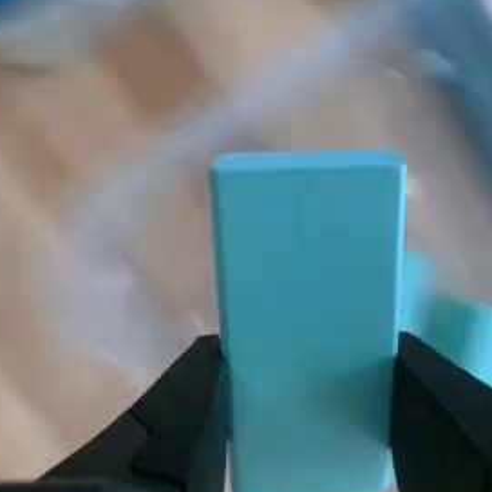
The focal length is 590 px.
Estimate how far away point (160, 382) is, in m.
0.085
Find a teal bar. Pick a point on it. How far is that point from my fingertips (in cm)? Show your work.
Where the fingertips would meet: at (301, 360), depth ≈ 10.9 cm
Teal bar: at (306, 324), depth ≈ 9.1 cm
Forward = object depth − fingertip depth = 9.1 − 10.9 = -1.8 cm
Right of the fingertips ≈ -0.1 cm
Down from the fingertips ≈ -0.9 cm
Distance = √(forward² + right² + down²) = √((-1.8)² + (-0.1)² + (-0.9)²) = 2.0 cm
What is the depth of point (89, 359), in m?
0.207
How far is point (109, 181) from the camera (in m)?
0.202
